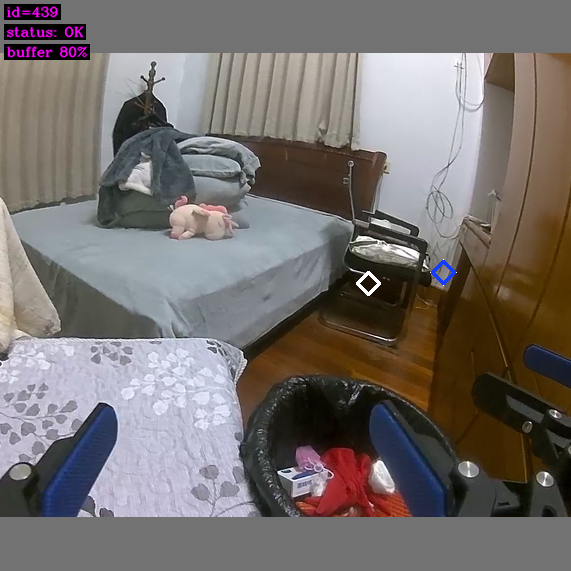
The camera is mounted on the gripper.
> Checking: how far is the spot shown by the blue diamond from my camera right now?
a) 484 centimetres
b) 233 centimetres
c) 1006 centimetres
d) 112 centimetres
b)
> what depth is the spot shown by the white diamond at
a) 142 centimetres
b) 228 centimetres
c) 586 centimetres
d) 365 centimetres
b)
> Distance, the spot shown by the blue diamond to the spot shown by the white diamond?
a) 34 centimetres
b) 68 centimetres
b)
